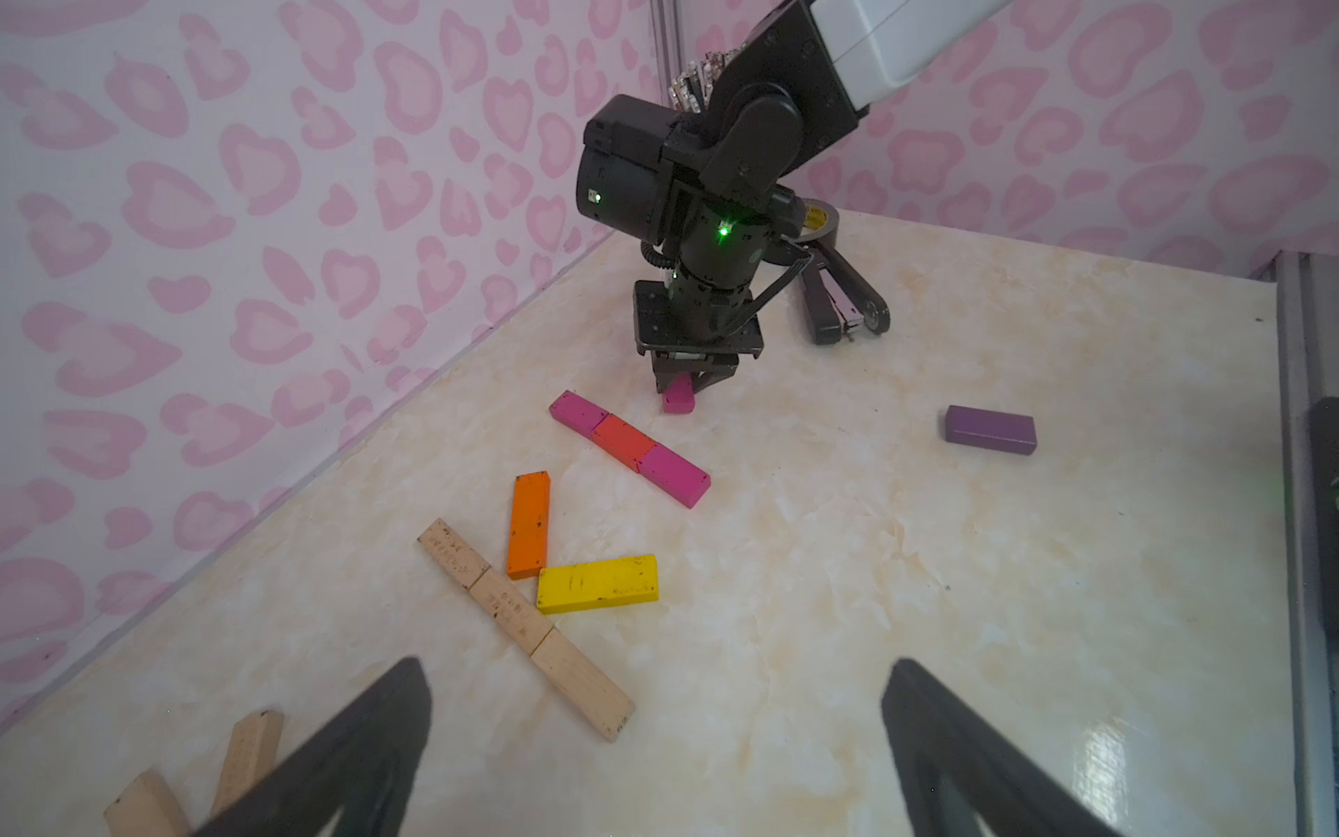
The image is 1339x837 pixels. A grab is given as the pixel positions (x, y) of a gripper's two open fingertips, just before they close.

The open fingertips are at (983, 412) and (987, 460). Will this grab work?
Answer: Yes

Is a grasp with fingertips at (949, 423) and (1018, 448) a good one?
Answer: No

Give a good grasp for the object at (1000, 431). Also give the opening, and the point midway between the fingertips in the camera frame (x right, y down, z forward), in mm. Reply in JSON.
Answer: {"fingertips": [[934, 423], [1040, 448]], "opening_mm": 75, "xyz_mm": [273, 15, 387]}

